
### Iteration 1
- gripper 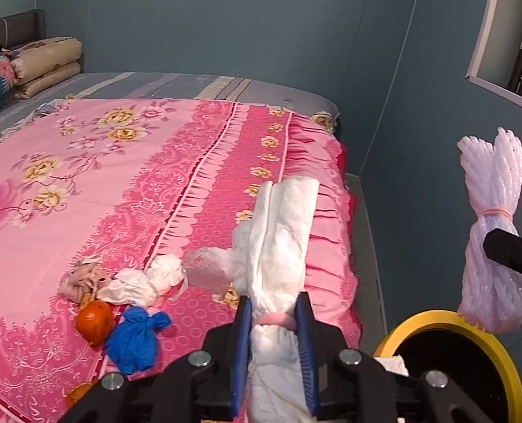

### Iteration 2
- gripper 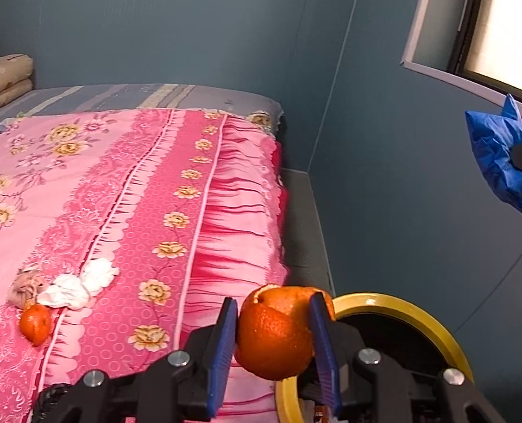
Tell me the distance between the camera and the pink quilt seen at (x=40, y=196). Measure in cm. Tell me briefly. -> The camera is 51.6cm from the pink quilt seen at (x=40, y=196).
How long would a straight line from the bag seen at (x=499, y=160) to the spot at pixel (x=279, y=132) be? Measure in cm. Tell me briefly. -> 166.6cm
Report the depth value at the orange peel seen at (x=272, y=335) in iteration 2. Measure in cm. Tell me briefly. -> Close to 10.8cm.
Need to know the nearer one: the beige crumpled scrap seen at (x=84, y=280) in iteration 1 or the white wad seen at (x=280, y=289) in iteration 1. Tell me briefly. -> Closer: the white wad
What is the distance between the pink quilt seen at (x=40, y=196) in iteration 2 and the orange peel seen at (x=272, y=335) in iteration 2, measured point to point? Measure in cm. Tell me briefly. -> approx 66.7cm
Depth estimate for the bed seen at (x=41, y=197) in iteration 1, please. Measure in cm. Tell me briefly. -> Depth: 49.6cm.
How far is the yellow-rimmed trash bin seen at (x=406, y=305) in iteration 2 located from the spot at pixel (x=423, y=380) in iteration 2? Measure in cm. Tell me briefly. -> It's about 33.6cm.
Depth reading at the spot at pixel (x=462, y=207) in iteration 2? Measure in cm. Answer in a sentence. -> The camera is 46.3cm from the spot at pixel (x=462, y=207) in iteration 2.
